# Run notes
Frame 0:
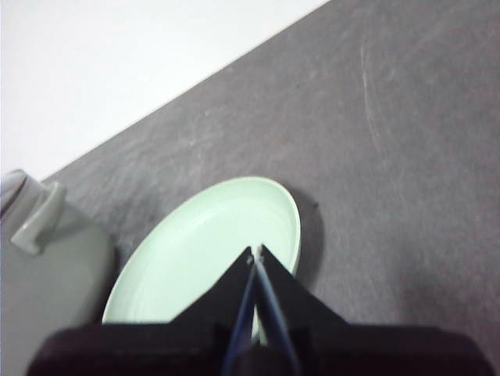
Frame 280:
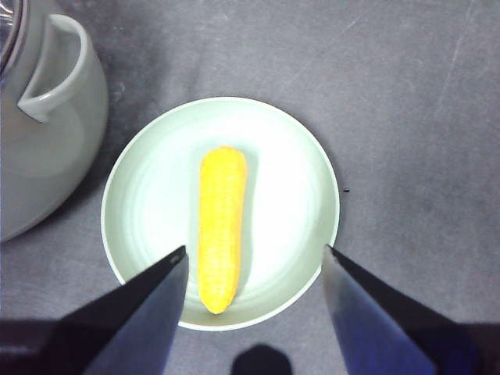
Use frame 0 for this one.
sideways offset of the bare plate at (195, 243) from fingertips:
Left: 6.0 cm
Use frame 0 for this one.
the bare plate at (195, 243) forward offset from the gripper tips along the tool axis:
19.1 cm
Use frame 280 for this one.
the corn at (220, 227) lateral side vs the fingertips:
Left
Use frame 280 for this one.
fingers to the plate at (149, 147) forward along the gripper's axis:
19.6 cm
